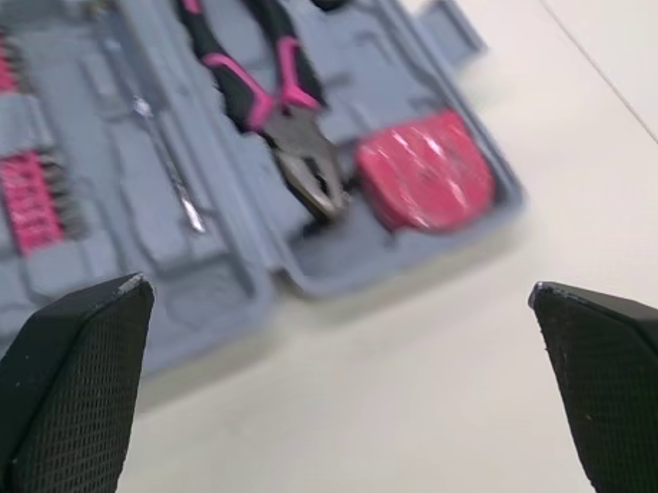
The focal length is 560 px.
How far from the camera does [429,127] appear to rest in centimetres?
27.8

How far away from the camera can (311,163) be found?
0.859ft

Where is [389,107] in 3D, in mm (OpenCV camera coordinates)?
(31, -71, 290)

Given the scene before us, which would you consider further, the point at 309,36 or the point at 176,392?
the point at 309,36

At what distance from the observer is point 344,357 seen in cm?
24.2

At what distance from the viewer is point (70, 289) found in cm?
21.8

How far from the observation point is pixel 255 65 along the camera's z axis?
0.29m

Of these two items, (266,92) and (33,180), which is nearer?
(33,180)

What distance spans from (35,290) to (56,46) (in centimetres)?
12.8

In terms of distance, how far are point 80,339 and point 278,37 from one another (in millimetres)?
246

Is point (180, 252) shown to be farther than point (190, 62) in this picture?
No

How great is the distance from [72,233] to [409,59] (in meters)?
0.19

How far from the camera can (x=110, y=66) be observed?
26.8 cm

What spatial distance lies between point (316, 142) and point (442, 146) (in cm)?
6.1

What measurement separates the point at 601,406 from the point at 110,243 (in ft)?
0.66

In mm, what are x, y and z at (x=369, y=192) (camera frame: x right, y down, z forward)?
(19, -25, 265)

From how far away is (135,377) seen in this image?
0.09 m

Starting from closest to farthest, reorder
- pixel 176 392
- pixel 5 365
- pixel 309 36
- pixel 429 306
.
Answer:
pixel 5 365
pixel 176 392
pixel 429 306
pixel 309 36

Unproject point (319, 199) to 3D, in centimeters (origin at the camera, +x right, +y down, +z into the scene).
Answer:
(-0.4, -2.1, 25.4)

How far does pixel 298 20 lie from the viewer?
0.30 metres

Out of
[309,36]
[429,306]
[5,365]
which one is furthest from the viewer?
[309,36]

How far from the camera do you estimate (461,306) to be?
0.26 metres

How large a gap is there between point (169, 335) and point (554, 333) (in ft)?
0.54
